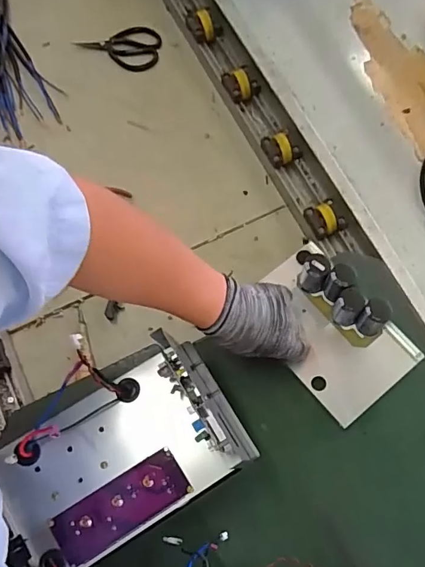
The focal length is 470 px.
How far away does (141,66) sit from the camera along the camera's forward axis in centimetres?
97.9

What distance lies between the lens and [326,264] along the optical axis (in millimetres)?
602

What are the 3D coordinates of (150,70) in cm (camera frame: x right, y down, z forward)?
(-10.8, -38.0, 97.5)

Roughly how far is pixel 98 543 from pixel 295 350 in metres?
0.298

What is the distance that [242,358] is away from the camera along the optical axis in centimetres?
61.8

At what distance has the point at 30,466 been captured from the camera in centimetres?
46.5

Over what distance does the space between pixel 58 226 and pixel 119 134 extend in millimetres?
622

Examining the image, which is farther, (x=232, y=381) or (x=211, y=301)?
(x=232, y=381)

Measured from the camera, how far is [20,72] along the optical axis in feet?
3.232

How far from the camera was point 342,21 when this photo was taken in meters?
0.886

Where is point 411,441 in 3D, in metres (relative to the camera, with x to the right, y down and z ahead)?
(0.272, 0.220, 0.586)

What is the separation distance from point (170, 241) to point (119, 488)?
24.9 cm

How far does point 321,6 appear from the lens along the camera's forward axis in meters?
0.915

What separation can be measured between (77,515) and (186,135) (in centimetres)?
66.2

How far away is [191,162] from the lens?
864 mm

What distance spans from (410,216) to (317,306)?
21.6cm

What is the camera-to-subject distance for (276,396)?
59.0cm

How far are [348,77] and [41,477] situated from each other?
0.749 meters

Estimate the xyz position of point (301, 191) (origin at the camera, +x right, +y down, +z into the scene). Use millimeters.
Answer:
(155, -140, 809)
